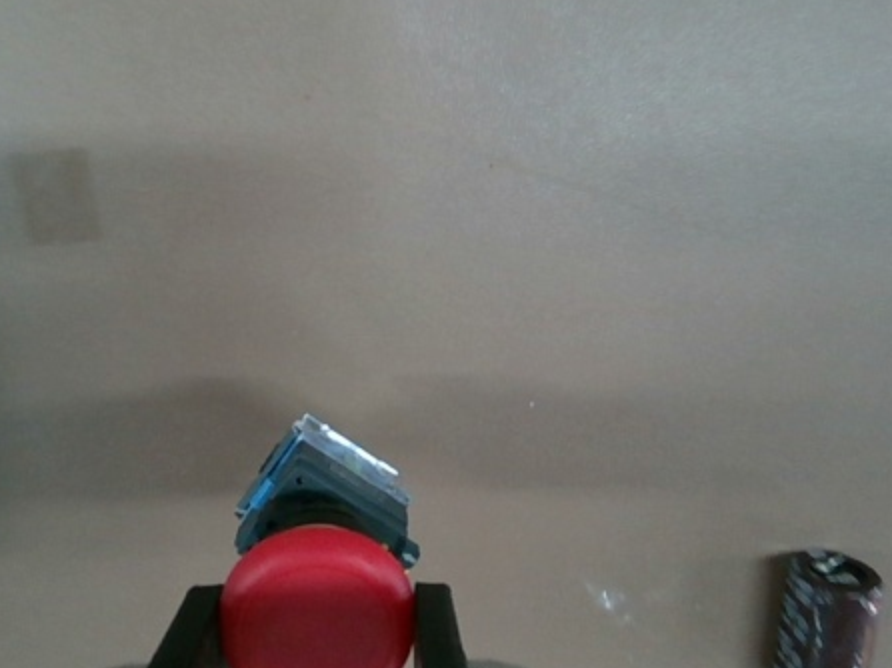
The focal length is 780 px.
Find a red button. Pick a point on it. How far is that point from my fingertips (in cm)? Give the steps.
Where the fingertips would meet: pixel (319, 629), depth ≈ 16.4 cm
Red button: pixel (319, 599), depth ≈ 14.5 cm
Ahead = object depth - fingertip depth = 14.5 - 16.4 = -1.9 cm
Right of the fingertips ≈ 0.1 cm
Down from the fingertips ≈ -1.3 cm
Distance = √(ahead² + right² + down²) = √((-1.9)² + 0.1² + (-1.3)²) = 2.3 cm
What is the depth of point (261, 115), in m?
0.25
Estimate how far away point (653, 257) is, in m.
0.27
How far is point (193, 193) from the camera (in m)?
0.25
